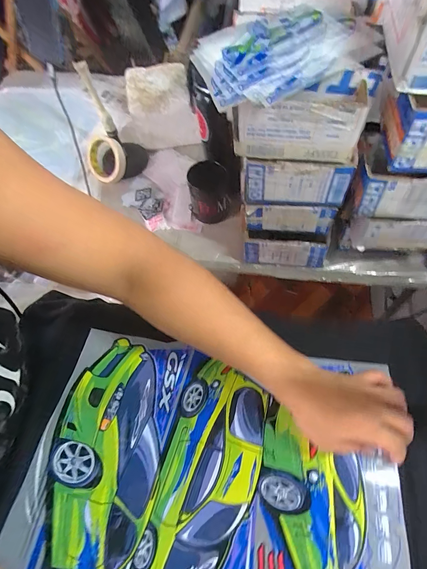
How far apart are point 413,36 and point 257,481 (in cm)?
52.0

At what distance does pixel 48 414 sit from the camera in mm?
432

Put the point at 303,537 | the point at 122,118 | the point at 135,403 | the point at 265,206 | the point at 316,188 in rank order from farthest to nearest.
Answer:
the point at 122,118
the point at 265,206
the point at 316,188
the point at 135,403
the point at 303,537

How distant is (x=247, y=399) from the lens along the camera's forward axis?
0.374m

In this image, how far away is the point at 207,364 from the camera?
1.326 ft

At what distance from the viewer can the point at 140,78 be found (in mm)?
788

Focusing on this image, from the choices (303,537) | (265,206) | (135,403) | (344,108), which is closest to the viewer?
(303,537)

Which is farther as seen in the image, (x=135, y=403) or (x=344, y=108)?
(x=135, y=403)

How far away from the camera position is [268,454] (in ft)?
1.103

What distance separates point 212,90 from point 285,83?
0.276ft

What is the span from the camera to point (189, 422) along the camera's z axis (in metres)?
0.368

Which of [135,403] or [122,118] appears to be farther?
[122,118]

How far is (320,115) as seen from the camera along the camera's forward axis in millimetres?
359

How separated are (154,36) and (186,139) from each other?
105.9 centimetres

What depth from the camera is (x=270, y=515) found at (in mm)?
306

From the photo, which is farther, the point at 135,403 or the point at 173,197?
the point at 173,197

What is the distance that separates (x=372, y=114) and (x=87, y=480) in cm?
60.6

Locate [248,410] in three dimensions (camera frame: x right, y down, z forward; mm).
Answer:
(48, 162, 366)

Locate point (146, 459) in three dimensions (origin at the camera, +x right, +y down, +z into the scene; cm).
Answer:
(-7.4, 21.0, 35.3)

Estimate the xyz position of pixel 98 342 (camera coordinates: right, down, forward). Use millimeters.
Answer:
(-151, 87, 442)

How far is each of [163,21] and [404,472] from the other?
173.8 cm

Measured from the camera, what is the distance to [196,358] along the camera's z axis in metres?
0.410

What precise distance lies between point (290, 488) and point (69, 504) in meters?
0.249
